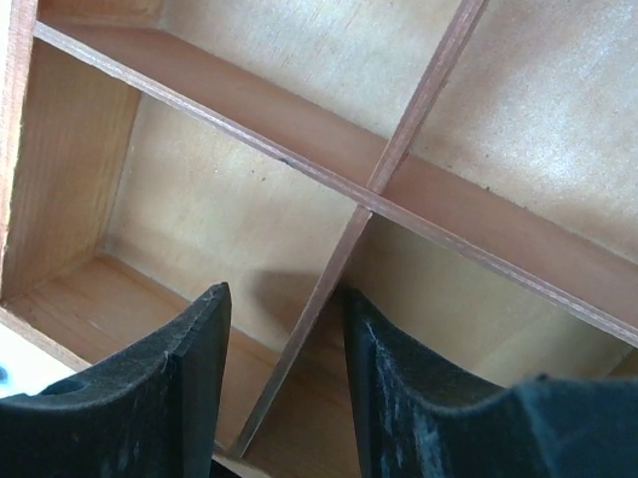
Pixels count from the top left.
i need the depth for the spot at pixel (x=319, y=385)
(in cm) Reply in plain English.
In camera coordinates, the spot at pixel (x=319, y=385) has a depth of 15.9 cm.

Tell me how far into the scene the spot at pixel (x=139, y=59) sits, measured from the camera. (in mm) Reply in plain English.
From the viewpoint of this photo, the spot at pixel (x=139, y=59) is 111 mm away.

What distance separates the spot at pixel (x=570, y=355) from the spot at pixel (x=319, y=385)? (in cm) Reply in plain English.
The spot at pixel (x=570, y=355) and the spot at pixel (x=319, y=385) are 7.8 cm apart.

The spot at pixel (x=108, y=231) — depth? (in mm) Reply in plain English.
The spot at pixel (x=108, y=231) appears at a camera distance of 171 mm.

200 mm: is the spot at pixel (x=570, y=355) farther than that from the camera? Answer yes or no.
No.

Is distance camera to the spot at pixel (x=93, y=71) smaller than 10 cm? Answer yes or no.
No.

